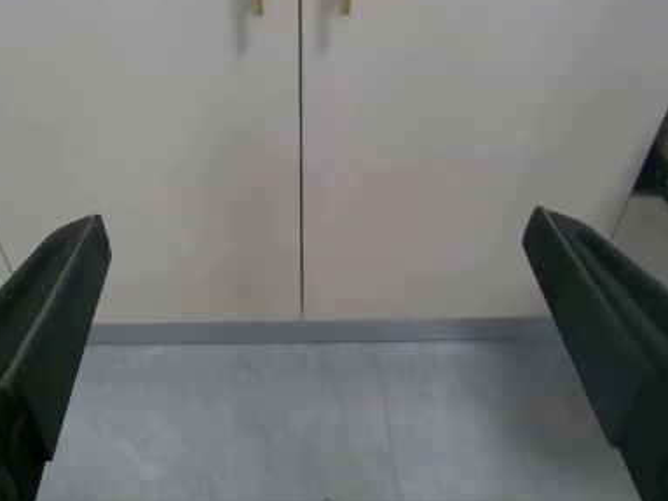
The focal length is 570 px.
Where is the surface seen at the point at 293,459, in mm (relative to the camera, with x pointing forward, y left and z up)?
(789, 60, -296)

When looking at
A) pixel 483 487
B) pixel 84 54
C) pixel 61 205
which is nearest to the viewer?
pixel 84 54

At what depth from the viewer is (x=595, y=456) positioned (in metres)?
0.83

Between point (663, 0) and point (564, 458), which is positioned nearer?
point (663, 0)

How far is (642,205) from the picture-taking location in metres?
0.74

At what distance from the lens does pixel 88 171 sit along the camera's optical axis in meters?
0.64

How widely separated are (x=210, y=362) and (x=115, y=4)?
1.861 ft

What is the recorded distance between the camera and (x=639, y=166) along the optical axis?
27.73 inches

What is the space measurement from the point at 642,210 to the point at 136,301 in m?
0.69

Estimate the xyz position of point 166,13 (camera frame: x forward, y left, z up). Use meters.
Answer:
(0.530, 0.163, 0.229)

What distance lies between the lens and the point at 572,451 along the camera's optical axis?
0.83 meters

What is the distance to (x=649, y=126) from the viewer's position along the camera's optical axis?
669mm

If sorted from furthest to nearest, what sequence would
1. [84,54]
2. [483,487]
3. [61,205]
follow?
[483,487] > [61,205] > [84,54]

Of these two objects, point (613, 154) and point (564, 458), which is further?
point (564, 458)

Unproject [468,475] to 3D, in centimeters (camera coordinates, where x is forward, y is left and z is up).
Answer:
(79.5, -18.2, -31.1)

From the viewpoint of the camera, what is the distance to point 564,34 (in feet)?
1.93

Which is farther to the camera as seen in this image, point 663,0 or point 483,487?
point 483,487

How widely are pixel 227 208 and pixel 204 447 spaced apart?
1.157ft

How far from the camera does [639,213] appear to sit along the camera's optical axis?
29.71 inches

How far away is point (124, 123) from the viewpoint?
603 mm

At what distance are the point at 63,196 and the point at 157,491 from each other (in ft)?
1.34

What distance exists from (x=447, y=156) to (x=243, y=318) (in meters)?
0.38

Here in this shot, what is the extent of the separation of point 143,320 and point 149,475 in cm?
21.9
